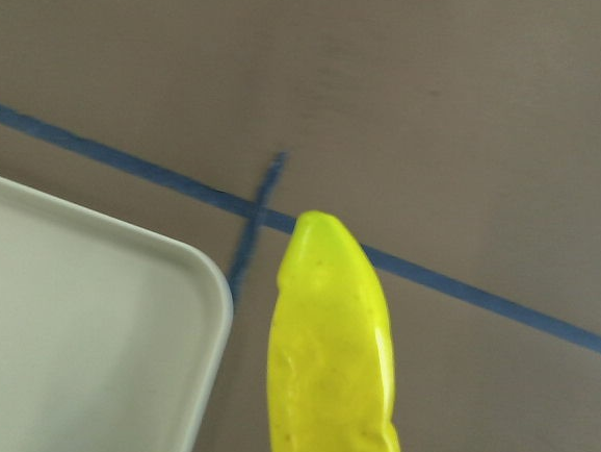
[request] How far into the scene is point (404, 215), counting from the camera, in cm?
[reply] 28.2cm.
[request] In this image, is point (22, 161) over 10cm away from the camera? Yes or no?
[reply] Yes.
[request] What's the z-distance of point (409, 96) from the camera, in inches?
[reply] 11.6in.
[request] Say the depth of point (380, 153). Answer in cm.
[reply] 28.5cm.
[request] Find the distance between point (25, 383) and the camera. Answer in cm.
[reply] 23.7cm.
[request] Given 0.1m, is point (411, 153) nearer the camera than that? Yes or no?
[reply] No.
